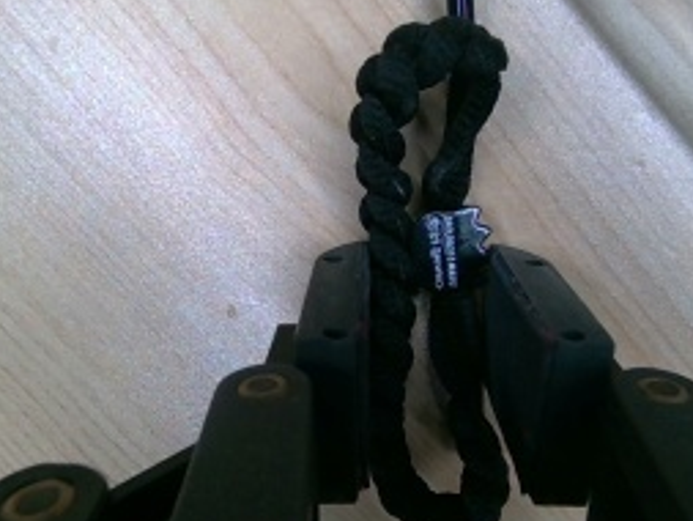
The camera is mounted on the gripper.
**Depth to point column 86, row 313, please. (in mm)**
Somewhere near 113 mm.

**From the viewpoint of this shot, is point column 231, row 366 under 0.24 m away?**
Yes.

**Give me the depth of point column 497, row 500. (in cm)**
It's 8.7 cm away.

